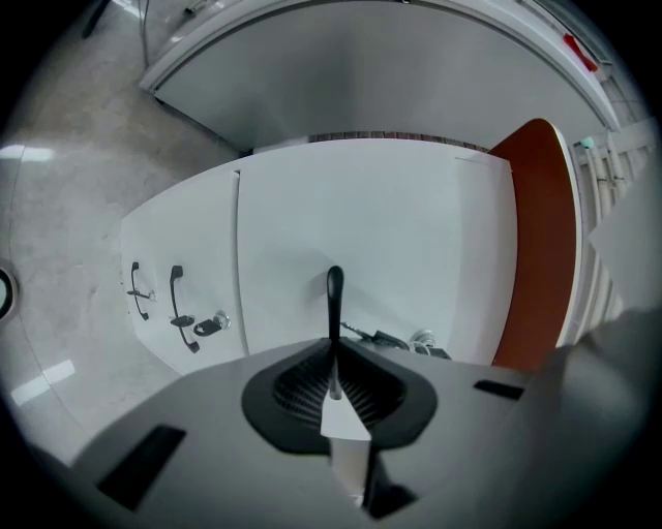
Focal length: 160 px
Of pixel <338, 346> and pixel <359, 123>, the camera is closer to pixel <338, 346>.
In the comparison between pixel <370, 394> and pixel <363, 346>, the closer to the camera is pixel <370, 394>.
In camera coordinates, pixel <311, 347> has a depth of 8.9 centimeters.
